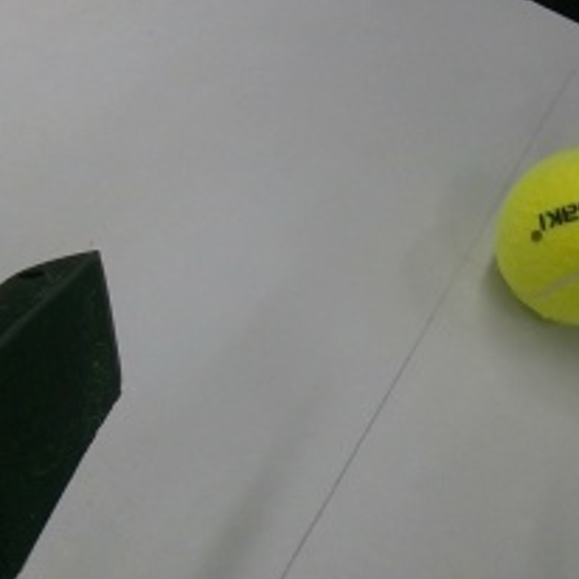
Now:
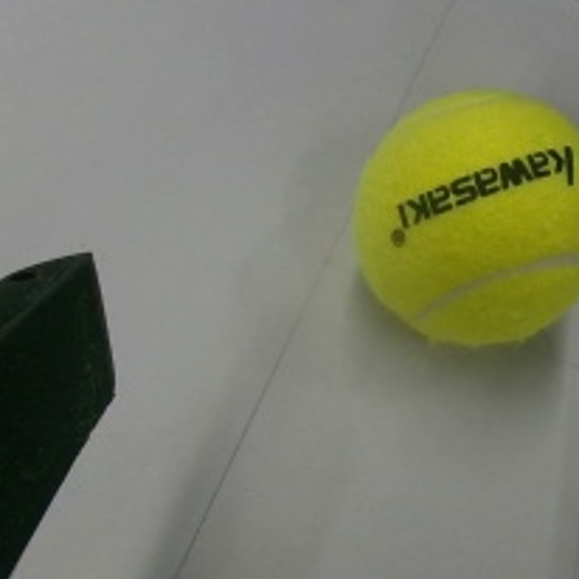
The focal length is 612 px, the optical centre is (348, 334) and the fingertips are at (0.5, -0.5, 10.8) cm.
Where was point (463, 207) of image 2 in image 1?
out of view
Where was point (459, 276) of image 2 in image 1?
[577, 266]
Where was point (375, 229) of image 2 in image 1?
[518, 229]
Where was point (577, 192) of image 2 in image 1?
out of view
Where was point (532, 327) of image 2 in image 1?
out of view
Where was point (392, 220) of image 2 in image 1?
[533, 224]
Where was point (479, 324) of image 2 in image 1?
out of view
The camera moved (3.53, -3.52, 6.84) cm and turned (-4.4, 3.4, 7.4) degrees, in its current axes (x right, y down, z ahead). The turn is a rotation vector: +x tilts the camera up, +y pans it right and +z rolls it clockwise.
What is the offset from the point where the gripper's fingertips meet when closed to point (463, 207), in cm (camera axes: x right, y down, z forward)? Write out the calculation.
Same point in image 1: out of view, so can't triangulate
Depth: about 13.6 cm
Right of the camera = (x - centre x) * depth / focal length = (463 - 348) * 13.6 / 612 = 2.6 cm
Down from the camera = (y - centre y) * depth / focal length = (207 - 334) * 13.6 / 612 = -2.8 cm
Offset = (right, down, depth) - fingertips = (2.6, -2.8, 13.6) - (0.5, -0.5, 10.8) = (2.1, -2.3, 2.8) cm
Would the fingertips close on that exact spot? no
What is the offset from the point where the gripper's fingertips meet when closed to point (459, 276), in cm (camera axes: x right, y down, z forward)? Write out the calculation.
Same point in image 1: (577, 266)
Lens distortion: small
Corrected for the turn = (577, 266) rotated by (4.4, -3.4, -7.4) degrees = (526, 193)
Disparity in y = 193 - 276 = -83 px
Pixels from centre = 193 - 334 = -141 px
Depth = (focal length * move down - pixels from centre * move ahead) / disparity = (612 * (-3.52) - (-141) * 6.84) / (-83) = (-2154.24 - (-964.44)) / (-83) = -1189.8 / (-83) = 14.3 cm
Right of the camera = (x - centre x) * depth / focal length = (459 - 348) * 14.3 / 612 = 2.6 cm
Down from the camera = (y - centre y) * depth / focal length = (276 - 334) * 14.3 / 612 = -1.4 cm
Offset = (right, down, depth) - fingertips = (2.6, -1.4, 14.3) - (0.5, -0.5, 10.8) = (2.1, -0.9, 3.5) cm
Would the fingertips close on that exact spot? no
